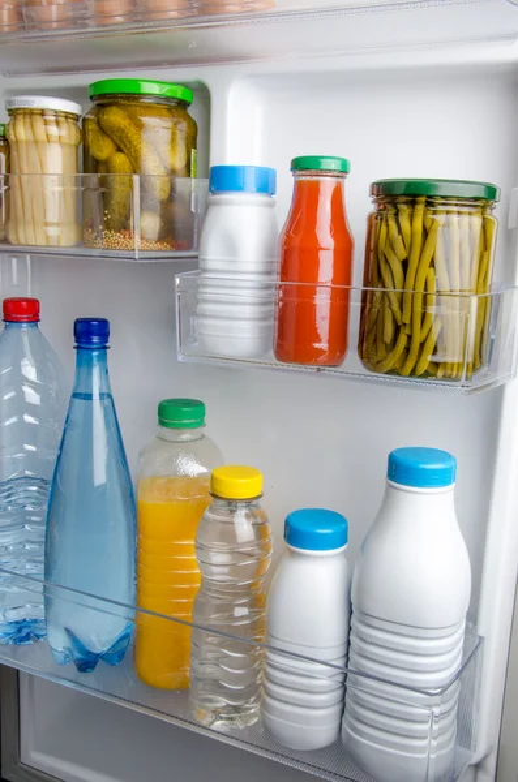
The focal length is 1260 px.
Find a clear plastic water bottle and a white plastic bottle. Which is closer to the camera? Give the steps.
Clear plastic water bottle: at (90, 519), depth ≈ 102.9 cm
White plastic bottle: at (308, 634), depth ≈ 92.2 cm
Depths: 92.2 < 102.9
Closer: white plastic bottle
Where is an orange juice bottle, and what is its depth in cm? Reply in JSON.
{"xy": [171, 540], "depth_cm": 102.0}
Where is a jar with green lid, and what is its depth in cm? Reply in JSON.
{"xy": [427, 279], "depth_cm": 86.0}
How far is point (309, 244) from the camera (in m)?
0.913
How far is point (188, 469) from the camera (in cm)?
102.7
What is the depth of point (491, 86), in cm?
93.4
